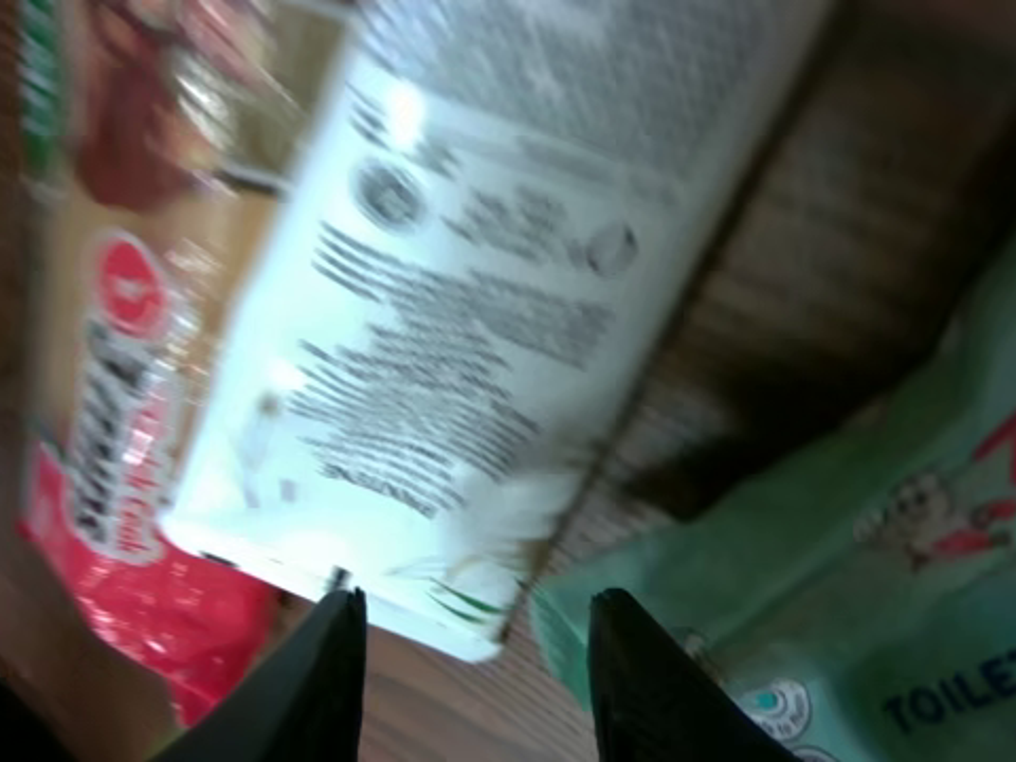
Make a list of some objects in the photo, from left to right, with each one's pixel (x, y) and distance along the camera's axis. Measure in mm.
1. red and brown packet: [180, 130], 107 mm
2. white plastic packet: [481, 248], 80 mm

